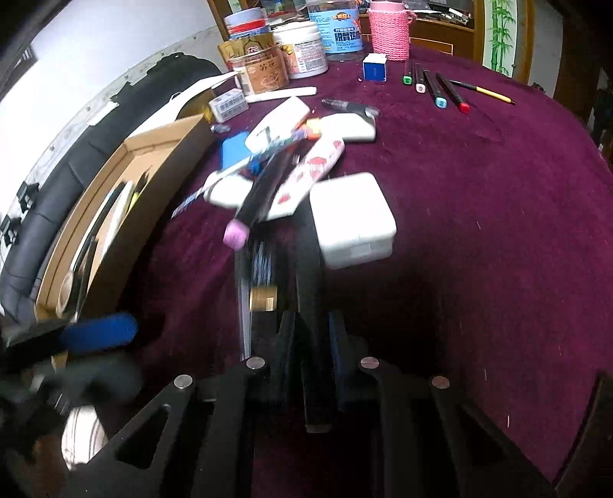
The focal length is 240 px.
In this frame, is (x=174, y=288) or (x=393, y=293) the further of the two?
(x=174, y=288)

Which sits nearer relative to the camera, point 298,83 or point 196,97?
point 196,97

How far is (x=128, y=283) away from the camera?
0.570 feet

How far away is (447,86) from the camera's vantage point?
231mm

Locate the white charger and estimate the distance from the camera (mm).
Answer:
(350,218), 132 mm

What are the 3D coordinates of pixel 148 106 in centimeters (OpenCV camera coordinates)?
(-81.1, -77.4, 80.0)

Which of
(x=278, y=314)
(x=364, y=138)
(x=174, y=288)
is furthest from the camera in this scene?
(x=364, y=138)

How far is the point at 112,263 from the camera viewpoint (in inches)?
5.66

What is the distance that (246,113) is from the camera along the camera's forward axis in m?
0.29

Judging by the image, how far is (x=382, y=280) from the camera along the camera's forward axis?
13.3 centimetres

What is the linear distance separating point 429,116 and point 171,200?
0.30 m

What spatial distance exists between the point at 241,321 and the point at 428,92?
364mm

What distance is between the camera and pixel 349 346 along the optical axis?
0.09 meters

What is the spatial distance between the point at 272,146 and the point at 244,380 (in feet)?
0.54

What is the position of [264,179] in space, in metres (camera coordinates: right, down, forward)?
(-0.030, -0.055, 0.153)

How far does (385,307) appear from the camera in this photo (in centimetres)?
12.6

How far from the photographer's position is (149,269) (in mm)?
176

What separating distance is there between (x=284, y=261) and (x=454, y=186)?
14.5cm
